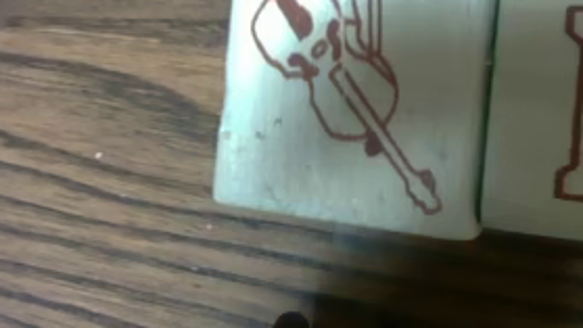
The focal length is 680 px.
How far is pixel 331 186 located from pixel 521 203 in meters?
0.02

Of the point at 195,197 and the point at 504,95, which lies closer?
the point at 504,95

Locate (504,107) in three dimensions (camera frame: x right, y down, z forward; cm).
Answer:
(2.1, -0.6, 6.6)

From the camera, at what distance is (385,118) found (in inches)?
2.77

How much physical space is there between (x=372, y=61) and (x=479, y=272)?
0.138ft

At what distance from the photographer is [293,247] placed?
0.11 metres

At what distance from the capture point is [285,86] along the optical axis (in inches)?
2.93

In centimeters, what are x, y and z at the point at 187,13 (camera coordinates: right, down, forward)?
(-1.7, -2.5, 11.2)

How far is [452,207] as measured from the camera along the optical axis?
69mm

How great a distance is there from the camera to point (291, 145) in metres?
0.07

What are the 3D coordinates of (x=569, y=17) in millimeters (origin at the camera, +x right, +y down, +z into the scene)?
(27, -14, 63)

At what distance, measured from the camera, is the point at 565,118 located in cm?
6.4

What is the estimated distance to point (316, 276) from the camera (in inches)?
4.19

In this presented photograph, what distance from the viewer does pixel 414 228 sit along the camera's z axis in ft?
0.23

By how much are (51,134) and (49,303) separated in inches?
1.16

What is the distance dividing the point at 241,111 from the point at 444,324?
47mm

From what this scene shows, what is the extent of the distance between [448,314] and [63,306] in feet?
0.22

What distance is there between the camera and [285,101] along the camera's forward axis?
0.244ft

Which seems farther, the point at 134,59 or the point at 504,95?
the point at 134,59

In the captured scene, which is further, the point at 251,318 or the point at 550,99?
the point at 251,318
